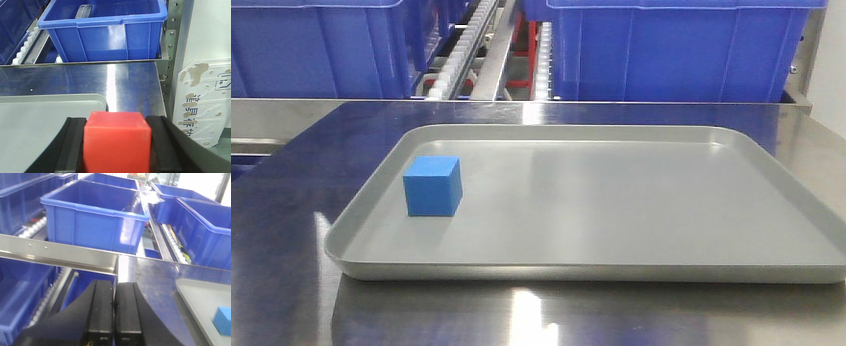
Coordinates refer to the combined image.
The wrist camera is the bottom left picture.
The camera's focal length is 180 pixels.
Question: Need depth of the shelf seen at (53, 250) from the camera.
A. 113.8 cm B. 63.7 cm
Answer: B. 63.7 cm

Question: Which is nearer to us in this shot, the spot at pixel (135, 277) or the spot at pixel (54, 288)?
A. the spot at pixel (54, 288) B. the spot at pixel (135, 277)
Answer: B. the spot at pixel (135, 277)

Question: Need depth of the spot at pixel (206, 226) from the camera.
A. 60.0 cm B. 29.9 cm
Answer: A. 60.0 cm

Question: depth of the spot at pixel (152, 298)
A. 15.0 cm B. 24.4 cm C. 39.8 cm
Answer: C. 39.8 cm

Question: 70 cm: is the spot at pixel (221, 188) farther than that from the camera?
A. No B. Yes
Answer: B. Yes

Question: From the camera's viewpoint, is the spot at pixel (91, 193) closer in than the spot at pixel (189, 327)?
A. No B. Yes
Answer: A. No

Question: How far do you reckon the shelf seen at (53, 250) is from the spot at pixel (189, 327)?
A. 48.6 cm B. 94.1 cm C. 182.0 cm D. 352.2 cm
Answer: A. 48.6 cm

